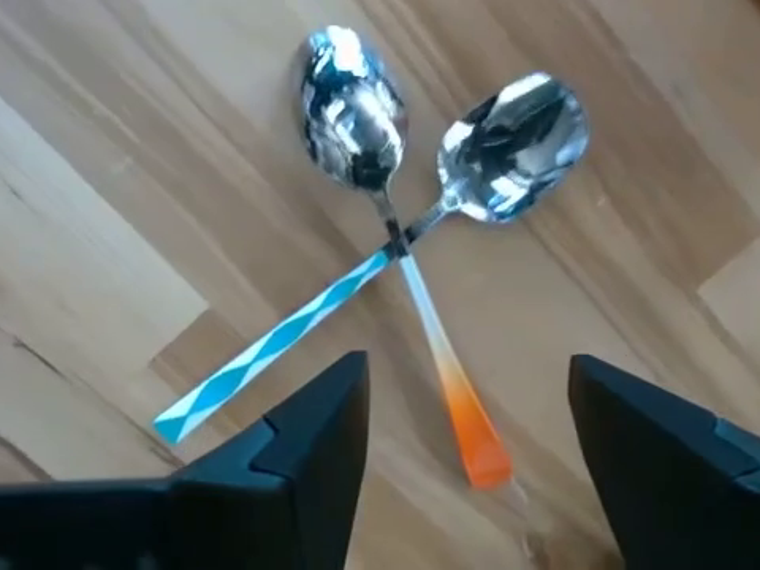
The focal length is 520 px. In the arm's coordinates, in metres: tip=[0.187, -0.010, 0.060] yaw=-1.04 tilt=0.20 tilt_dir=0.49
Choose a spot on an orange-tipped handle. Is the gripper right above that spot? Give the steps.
Orange-tipped handle: pixel (482, 450)
Spot straight below the gripper: (461, 306)
Gap right in the image ≈ 0.008 m
Gap up in the image ≈ -0.053 m
Image right, in the arm's axes = (cos(yaw), sin(yaw)) = (cos(-1.04), sin(-1.04)) = (0.506, -0.862)
Image up, in the arm's axes = (-sin(yaw), cos(yaw)) = (0.862, 0.506)
Move = gap right × image right + gap up × image up = 0.008 × (0.506, -0.862) + (-0.053) × (0.862, 0.506) = (-0.042, -0.034) m
New position = tip + move = (0.187, -0.010) + (-0.042, -0.034) = (0.145, -0.044) m
Distance to move = √((-0.042)² + (-0.034)²) = 0.054 m
Lined up (within 0.02 m)? 0.054 ≥ 0.02, so no
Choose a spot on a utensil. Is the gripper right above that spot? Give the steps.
Utensil: pixel (513, 144)
Spot straight below the gripper: (461, 306)
Gap right in the image ≈ 0.014 m
Gap up in the image ≈ 0.054 m
Image right, in the arm's axes = (cos(yaw), sin(yaw)) = (cos(-1.04), sin(-1.04)) = (0.506, -0.862)
Image up, in the arm's axes = (-sin(yaw), cos(yaw)) = (0.862, 0.506)
Move = gap right × image right + gap up × image up = 0.014 × (0.506, -0.862) + 0.054 × (0.862, 0.506) = (0.054, 0.015) m
New position = tip + move = (0.187, -0.010) + (0.054, 0.015) = (0.241, 0.005) m
Distance to move = √(0.054² + 0.015²) = 0.056 m
Lined up (within 0.02 m)? 0.056 ≥ 0.02, so no
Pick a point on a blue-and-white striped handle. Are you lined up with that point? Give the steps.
Blue-and-white striped handle: pixel (200, 402)
Spot straight below the gripper: (461, 306)
Gap right in the image ≈ -0.090 m
Gap up in the image ≈ -0.032 m
Image right, in the arm's axes = (cos(yaw), sin(yaw)) = (cos(-1.04), sin(-1.04)) = (0.506, -0.862)
Image up, in the arm's axes = (-sin(yaw), cos(yaw)) = (0.862, 0.506)
Move = gap right × image right + gap up × image up = -0.090 × (0.506, -0.862) + (-0.032) × (0.862, 0.506) = (-0.073, 0.061) m
New position = tip + move = (0.187, -0.010) + (-0.073, 0.061) = (0.114, 0.051) m
Distance to move = √((-0.073)² + 0.061²) = 0.095 m
Lined up (within 0.02 m)? 0.095 ≥ 0.02, so no
